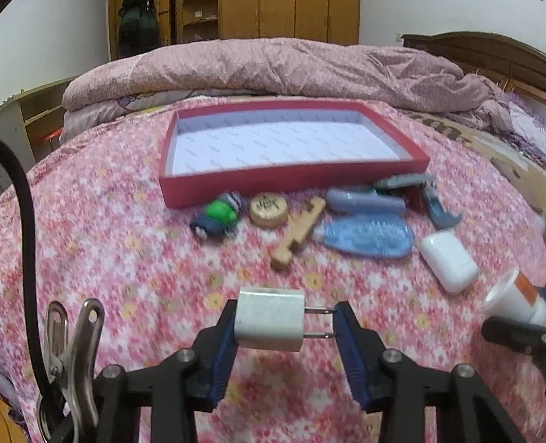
Prompt: Estimate the distance from the camera to the surface at (115, 314). Use centimeters.
Response: 14 cm

Prompt: In this image, is the floral bedspread @ (130, 257) over 11 cm away from the camera? Reply YES or NO.
Response: YES

Prompt: Tell me how far it is between the white charger plug @ (269, 318) and the surface at (116, 300). Use centimeters.
Response: 12 cm

Prompt: Identify whichever of the surface at (170, 141) and the surface at (432, 249) lies farther from the camera.
Response: the surface at (170, 141)

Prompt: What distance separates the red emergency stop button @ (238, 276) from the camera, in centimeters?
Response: I can't find the red emergency stop button in this picture.

